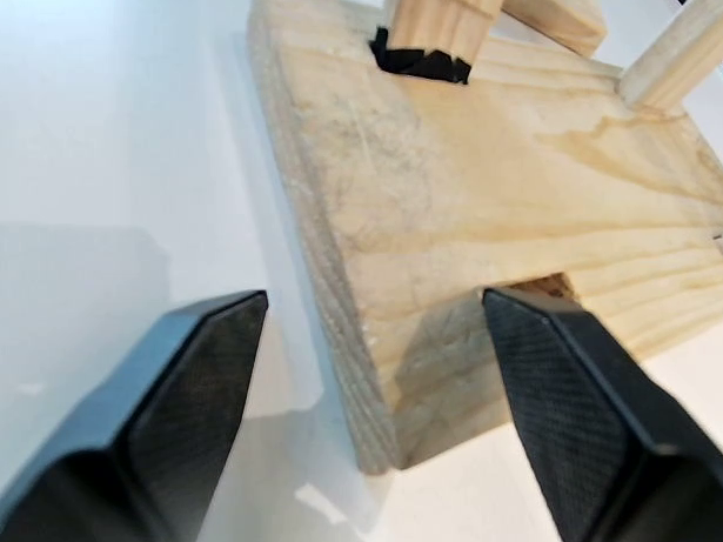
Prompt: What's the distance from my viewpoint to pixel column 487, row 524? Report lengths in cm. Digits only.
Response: 10.5

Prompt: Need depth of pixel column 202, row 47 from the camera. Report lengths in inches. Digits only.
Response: 5.8

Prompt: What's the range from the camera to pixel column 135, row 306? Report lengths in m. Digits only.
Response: 0.099

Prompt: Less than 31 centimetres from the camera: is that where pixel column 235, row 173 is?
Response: Yes.

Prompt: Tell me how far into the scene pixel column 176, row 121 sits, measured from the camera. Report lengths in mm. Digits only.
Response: 129

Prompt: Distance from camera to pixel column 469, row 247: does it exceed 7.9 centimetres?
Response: Yes.

